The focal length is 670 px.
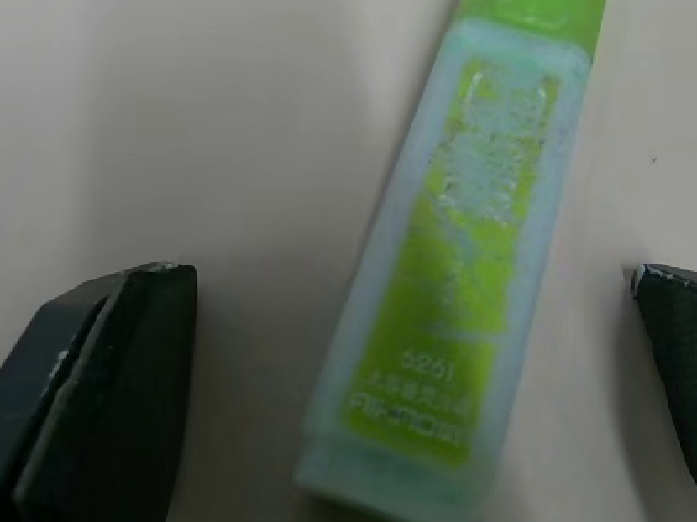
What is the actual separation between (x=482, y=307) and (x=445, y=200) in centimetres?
1.6

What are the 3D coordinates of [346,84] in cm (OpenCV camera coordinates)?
(0.0, -3.1, 11.3)

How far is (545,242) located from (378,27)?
53 millimetres

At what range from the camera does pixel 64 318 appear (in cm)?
6.9

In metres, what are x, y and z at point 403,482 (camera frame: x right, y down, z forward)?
(0.006, 0.025, 0.077)

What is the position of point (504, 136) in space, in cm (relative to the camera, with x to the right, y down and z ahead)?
(2.2, -1.8, 9.4)

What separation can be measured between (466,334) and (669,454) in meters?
0.037

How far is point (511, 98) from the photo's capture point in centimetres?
9.6

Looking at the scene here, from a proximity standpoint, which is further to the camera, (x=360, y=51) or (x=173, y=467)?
(x=360, y=51)

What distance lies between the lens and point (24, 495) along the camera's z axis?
0.179 ft

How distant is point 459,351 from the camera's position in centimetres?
8.2

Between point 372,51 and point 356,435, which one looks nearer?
point 356,435

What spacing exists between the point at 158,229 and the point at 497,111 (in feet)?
0.184

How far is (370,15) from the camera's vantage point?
119mm

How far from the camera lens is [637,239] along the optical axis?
10.7 cm

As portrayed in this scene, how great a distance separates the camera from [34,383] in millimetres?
61

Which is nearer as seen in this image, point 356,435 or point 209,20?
point 356,435

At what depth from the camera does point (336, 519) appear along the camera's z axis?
0.091 metres

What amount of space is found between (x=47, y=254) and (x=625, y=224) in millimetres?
94

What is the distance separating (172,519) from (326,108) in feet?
0.220

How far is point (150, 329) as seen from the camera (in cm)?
7.6
